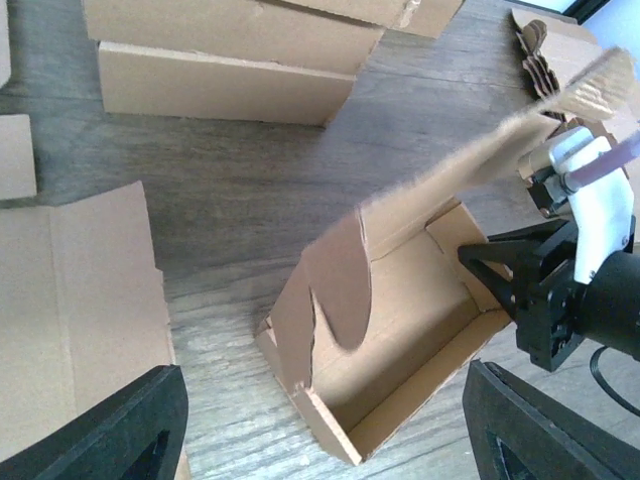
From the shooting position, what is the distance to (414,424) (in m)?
0.291

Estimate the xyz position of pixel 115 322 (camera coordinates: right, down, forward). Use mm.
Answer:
(-115, 46, 221)

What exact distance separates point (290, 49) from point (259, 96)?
4.8 cm

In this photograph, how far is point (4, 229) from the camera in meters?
0.232

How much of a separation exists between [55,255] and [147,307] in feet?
0.229

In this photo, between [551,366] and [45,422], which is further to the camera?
[551,366]

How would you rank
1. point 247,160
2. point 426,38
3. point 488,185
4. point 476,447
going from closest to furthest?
1. point 476,447
2. point 247,160
3. point 488,185
4. point 426,38

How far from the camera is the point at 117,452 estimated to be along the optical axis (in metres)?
0.066

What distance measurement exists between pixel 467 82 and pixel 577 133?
294 millimetres

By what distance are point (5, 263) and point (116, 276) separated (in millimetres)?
63

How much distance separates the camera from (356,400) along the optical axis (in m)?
0.279

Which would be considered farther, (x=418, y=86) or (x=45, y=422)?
(x=418, y=86)

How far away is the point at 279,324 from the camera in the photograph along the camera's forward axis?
0.216m

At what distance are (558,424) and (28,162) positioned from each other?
0.291 metres

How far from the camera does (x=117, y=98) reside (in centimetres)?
27.4

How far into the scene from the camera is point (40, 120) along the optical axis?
0.265 meters

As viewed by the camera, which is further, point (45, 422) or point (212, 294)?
point (212, 294)

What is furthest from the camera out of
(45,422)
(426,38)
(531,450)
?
(426,38)

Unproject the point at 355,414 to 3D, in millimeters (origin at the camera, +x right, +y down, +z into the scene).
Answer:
(25, 123, 275)

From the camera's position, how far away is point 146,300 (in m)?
0.222

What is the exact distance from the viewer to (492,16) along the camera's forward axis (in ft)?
1.843

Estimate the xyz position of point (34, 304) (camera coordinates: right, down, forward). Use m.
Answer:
(-0.163, 0.037, 0.224)

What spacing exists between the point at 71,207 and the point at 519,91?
530 mm
